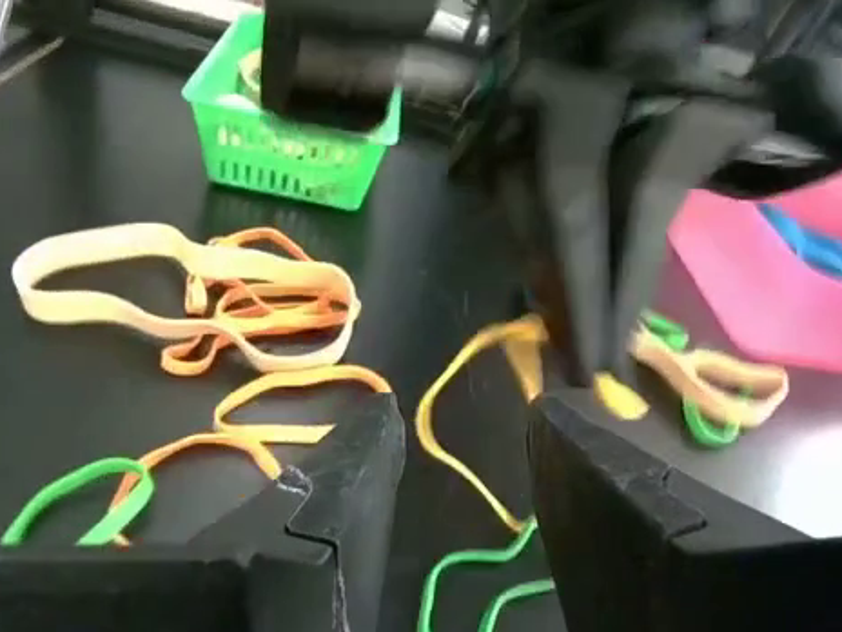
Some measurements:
- how far is the hand from the bright green basket @ [271, 155] at the finger tips
Answer in cm. A rough figure will do. Tell me briefly.
- The separation between the fingertips and the bright green basket @ [271, 155] measures 26 cm.
- Determine if the magenta basket @ [804, 318] is positioned left of the end effector.
- no
- gripper pushed 40 cm where it points... still short of the magenta basket @ [804, 318]?
- no
